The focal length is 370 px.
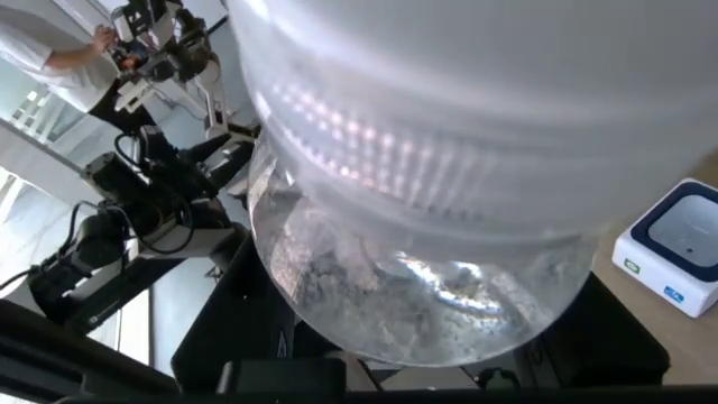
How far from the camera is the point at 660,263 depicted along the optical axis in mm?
390

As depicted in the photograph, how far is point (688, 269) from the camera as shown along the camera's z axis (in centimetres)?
37.7

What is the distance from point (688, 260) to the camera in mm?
380

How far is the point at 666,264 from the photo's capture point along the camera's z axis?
1.268 ft

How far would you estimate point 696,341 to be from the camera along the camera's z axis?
382mm

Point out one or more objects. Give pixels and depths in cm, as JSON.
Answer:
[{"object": "scanner", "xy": [673, 235], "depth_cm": 39.9}]

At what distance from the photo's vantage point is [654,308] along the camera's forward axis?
413 millimetres
